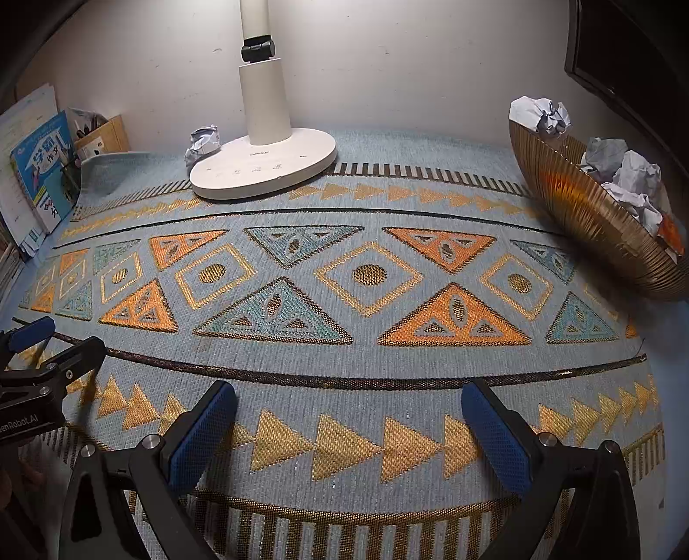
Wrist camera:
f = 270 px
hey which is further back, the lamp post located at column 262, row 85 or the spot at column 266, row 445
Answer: lamp post located at column 262, row 85
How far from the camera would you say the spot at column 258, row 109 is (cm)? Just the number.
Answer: 27
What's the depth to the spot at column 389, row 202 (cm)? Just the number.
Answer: 20
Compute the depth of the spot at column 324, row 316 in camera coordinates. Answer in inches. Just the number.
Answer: 5
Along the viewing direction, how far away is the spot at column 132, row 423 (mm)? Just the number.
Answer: 92
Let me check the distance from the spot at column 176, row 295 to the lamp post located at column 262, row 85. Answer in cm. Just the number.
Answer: 27
